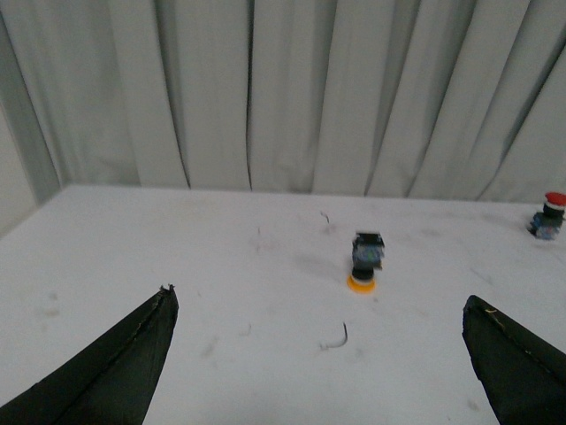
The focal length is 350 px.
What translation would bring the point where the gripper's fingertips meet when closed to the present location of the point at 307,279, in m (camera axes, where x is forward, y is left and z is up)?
(0.392, -0.025, -0.065)

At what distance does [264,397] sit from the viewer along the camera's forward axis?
34.0cm

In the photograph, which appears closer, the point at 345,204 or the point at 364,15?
the point at 364,15

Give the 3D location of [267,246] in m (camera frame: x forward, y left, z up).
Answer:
(0.556, 0.025, -0.046)

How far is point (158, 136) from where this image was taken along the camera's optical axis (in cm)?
63.1

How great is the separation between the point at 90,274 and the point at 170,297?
0.46 meters

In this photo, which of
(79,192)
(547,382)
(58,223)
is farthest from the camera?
(79,192)

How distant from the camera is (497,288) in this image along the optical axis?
1.628 feet

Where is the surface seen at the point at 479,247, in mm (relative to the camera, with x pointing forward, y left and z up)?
(577, -324, -49)

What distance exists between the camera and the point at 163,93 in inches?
22.93

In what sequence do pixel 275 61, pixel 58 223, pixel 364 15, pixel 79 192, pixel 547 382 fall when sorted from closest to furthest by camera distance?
pixel 547 382, pixel 364 15, pixel 275 61, pixel 58 223, pixel 79 192

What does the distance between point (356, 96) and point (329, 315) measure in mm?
355

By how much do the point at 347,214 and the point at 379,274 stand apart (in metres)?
0.17

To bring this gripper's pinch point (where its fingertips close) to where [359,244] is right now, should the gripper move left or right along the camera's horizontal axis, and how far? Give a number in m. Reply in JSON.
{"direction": "right", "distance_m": 0.086}

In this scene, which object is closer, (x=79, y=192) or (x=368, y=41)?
(x=368, y=41)

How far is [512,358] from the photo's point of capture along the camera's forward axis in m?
0.08

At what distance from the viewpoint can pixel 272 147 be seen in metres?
0.64

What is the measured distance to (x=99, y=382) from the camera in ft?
0.21

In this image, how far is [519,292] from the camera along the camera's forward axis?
0.49 metres

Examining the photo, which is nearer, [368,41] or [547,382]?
[547,382]

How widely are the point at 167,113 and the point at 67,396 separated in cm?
60.4

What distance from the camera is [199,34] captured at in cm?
52.8

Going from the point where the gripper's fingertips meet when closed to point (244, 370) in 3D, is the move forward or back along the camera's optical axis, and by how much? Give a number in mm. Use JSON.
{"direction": "forward", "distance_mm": 263}

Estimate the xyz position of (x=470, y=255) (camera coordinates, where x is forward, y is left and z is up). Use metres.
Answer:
(0.557, -0.298, -0.060)

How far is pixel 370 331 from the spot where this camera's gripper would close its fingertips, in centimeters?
34.8

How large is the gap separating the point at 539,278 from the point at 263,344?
42.2cm

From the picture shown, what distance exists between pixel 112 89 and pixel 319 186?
0.40m
